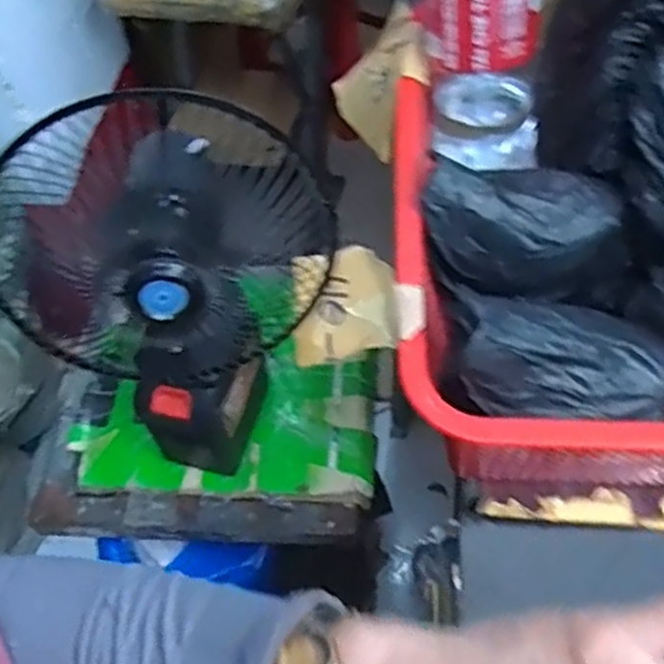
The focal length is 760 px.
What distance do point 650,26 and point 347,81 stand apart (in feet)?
0.96

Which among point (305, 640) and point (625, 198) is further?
point (625, 198)

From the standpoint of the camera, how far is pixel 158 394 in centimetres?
59.2

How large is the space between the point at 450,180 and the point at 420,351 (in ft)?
0.45

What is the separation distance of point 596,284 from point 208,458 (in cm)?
36.1

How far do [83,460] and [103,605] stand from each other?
1.525 feet

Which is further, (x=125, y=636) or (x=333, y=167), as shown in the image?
(x=333, y=167)

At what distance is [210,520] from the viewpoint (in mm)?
692

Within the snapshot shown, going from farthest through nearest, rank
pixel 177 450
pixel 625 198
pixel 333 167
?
pixel 333 167 > pixel 177 450 > pixel 625 198

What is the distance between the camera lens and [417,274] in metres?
0.52

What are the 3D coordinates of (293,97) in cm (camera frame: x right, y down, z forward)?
(-7.4, -44.7, 142.9)

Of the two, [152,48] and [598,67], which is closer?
[598,67]

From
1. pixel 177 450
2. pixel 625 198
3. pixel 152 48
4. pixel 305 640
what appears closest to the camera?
pixel 305 640

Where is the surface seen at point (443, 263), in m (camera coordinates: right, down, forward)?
(0.081, -0.050, 0.551)

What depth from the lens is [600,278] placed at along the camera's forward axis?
55.5 cm

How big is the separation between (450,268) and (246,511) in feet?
0.99

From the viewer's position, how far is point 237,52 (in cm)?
166.6

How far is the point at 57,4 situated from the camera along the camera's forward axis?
1196 mm

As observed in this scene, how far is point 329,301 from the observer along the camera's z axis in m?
0.54

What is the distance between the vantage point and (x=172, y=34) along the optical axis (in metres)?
1.42

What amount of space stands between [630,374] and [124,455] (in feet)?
1.55

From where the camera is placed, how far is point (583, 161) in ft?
1.92

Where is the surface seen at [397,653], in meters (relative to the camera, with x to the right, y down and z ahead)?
(0.020, 0.098, 0.237)
